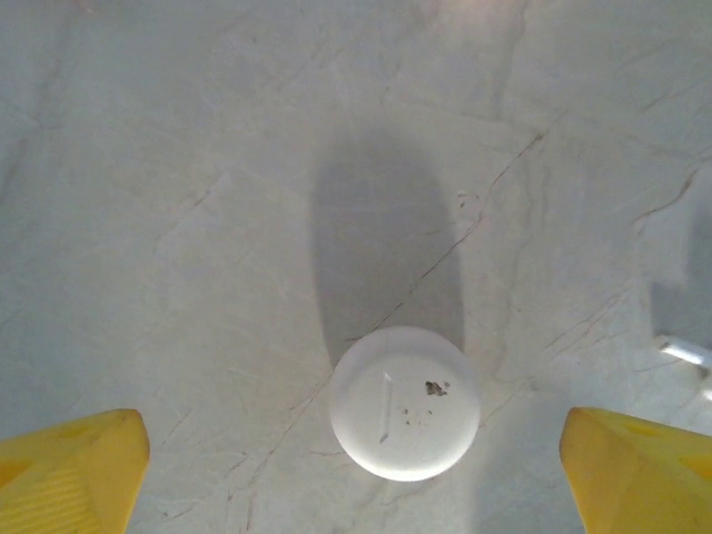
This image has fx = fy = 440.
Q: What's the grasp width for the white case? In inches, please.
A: 1.9 inches
